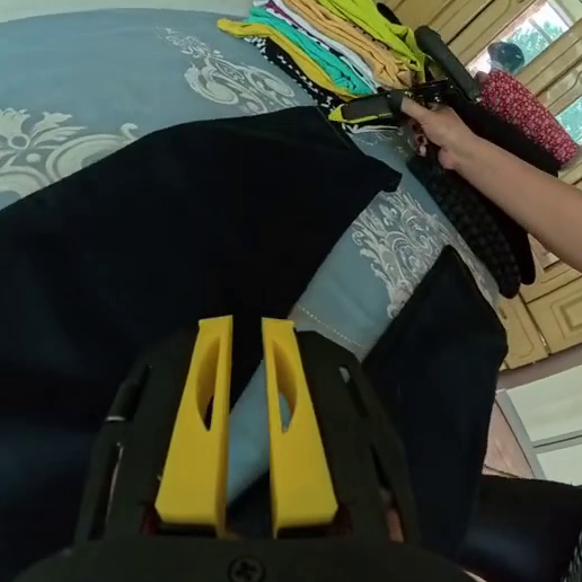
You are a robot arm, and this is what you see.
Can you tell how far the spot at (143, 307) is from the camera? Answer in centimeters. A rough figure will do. ~20 cm
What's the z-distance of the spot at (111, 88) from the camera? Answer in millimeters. ~281 mm
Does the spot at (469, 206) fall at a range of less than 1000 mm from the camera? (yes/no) yes
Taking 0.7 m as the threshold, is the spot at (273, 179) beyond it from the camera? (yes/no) no
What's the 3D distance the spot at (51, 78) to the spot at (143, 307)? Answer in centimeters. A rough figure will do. ~30 cm
